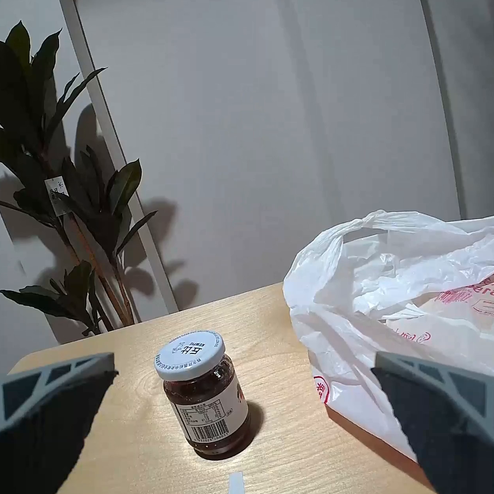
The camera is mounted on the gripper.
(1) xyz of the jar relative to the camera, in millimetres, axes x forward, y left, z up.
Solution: (272, 41, -84)
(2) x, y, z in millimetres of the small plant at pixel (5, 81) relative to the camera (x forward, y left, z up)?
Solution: (1032, 727, 501)
